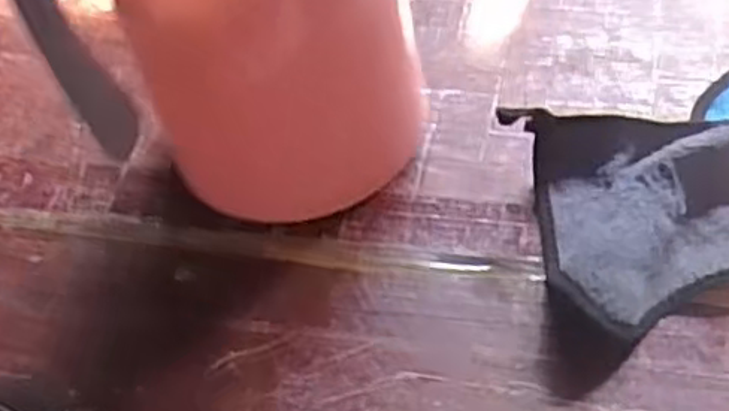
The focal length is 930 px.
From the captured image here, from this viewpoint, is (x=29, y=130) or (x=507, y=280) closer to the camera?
(x=507, y=280)

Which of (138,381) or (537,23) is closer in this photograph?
(138,381)

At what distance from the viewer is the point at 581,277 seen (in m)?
0.40

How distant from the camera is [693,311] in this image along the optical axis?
42.1 cm

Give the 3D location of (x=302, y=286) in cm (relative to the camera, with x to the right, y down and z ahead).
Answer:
(-3.0, 4.0, 46.6)

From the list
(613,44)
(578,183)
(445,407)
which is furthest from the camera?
(613,44)

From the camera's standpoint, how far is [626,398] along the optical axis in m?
0.40

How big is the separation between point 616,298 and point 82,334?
25.4 centimetres

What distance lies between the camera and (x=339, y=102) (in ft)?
1.51

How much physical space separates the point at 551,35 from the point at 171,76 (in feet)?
0.75

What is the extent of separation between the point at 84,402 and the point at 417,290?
0.527ft

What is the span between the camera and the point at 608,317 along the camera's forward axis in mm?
397

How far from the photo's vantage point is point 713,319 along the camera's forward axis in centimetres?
41.8

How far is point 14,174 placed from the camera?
0.54 m

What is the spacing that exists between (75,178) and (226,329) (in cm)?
14.0

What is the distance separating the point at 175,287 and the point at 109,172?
9.5 centimetres

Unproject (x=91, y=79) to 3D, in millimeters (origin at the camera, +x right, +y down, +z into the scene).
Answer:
(-109, -51, 393)

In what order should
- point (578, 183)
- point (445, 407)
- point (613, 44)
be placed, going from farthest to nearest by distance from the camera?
point (613, 44) → point (578, 183) → point (445, 407)

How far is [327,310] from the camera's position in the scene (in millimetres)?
457

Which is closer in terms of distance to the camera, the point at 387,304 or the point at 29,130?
the point at 387,304

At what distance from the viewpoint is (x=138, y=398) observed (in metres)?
0.44

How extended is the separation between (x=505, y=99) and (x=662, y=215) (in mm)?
128

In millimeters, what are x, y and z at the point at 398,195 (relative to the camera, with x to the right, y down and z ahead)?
(18, -5, 491)
